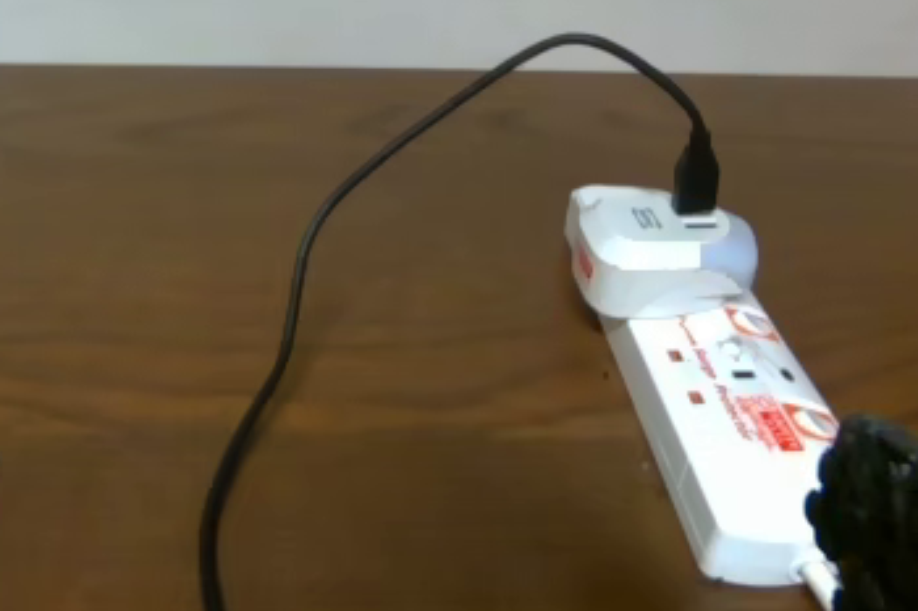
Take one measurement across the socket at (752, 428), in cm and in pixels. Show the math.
True size ≈ 6.4 cm
Edge pixels: (661, 466), (821, 401)
Size in pixels = √((821 - 661)² + (466 - 401)²) = 173 px
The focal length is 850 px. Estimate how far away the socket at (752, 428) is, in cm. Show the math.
Depth = focal length · true size / size in pixels = 850 · 6.4 / 173 = 31.4 cm
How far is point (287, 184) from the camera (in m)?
0.475
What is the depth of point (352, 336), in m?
0.367
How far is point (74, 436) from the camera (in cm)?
31.5
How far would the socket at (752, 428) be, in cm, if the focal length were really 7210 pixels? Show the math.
Depth = focal length · true size / size in pixels = 7210 · 6.4 / 173 = 266.7 cm
